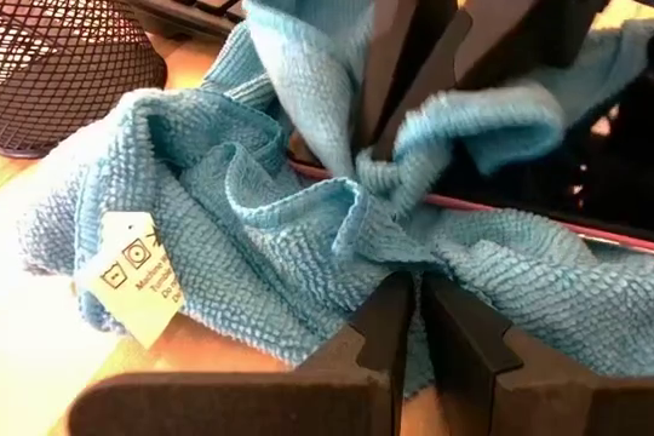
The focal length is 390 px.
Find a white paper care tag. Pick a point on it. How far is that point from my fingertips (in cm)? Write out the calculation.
Where the fingertips would meet: at (416, 290), depth ≈ 11.0 cm
White paper care tag: at (138, 273), depth ≈ 9.5 cm
Ahead = object depth − fingertip depth = 9.5 − 11.0 = -1.5 cm
Right of the fingertips ≈ -6.9 cm
Down from the fingertips ≈ -0.7 cm
Straight-line distance = √(ahead² + right² + down²) = √((-1.5)² + (-6.9)² + (-0.7)²) = 7.1 cm
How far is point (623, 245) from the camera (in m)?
0.11
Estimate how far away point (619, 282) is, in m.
0.09
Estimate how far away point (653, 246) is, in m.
0.11
